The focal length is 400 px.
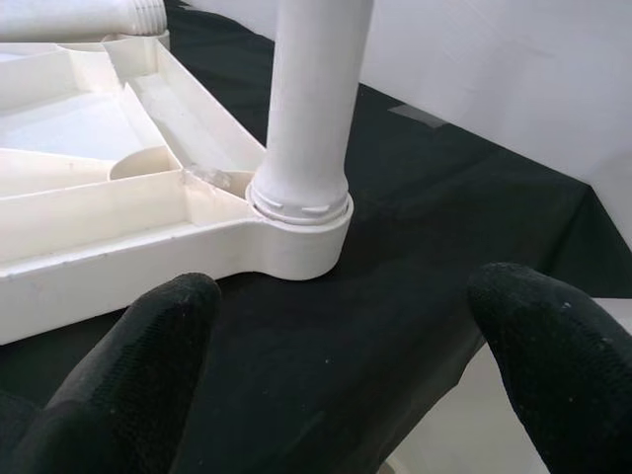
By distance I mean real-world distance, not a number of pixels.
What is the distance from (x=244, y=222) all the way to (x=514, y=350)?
128mm

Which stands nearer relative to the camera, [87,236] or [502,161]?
[87,236]

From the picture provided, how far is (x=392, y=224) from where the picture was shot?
0.872 feet

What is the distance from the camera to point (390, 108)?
43.8 cm

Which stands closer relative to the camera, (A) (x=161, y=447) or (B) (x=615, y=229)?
(A) (x=161, y=447)

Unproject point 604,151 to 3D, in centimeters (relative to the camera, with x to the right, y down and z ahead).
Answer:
(23.2, -6.9, 33.7)

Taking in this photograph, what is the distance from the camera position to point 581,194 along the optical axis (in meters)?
0.341

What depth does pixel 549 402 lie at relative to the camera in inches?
2.75

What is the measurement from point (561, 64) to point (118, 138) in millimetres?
356

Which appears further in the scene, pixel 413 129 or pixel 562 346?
pixel 413 129

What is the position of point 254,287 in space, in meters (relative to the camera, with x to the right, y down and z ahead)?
(-0.033, 0.026, 0.200)

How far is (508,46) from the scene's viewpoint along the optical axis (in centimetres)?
36.6

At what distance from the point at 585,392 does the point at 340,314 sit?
0.139 metres

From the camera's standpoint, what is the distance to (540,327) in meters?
0.073

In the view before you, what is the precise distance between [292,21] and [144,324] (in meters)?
0.120

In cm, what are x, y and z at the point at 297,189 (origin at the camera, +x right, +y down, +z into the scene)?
(-1.1, -2.0, 17.8)

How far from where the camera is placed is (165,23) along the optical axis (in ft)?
1.308

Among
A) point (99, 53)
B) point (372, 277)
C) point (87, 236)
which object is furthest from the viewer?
point (99, 53)

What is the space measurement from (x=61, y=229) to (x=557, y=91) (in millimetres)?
378

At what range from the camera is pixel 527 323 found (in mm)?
76

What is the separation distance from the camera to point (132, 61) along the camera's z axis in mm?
379

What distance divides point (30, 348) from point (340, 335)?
0.416 ft

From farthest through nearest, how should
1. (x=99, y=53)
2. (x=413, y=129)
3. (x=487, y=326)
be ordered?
(x=413, y=129)
(x=99, y=53)
(x=487, y=326)
